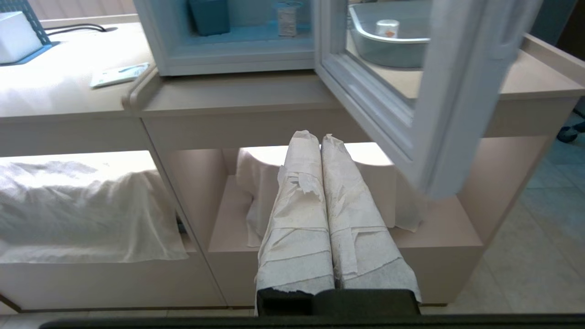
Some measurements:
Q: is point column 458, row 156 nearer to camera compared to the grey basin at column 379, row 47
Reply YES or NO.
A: YES
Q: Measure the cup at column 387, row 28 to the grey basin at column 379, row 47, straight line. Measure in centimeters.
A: They're about 5.8 cm apart.
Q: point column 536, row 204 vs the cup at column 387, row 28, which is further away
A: Point column 536, row 204 is farther.
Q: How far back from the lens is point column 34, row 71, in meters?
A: Point column 34, row 71 sits about 0.772 m away.
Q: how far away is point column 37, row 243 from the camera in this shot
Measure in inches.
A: 37.1 in.
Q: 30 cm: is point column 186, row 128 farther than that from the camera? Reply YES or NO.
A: YES
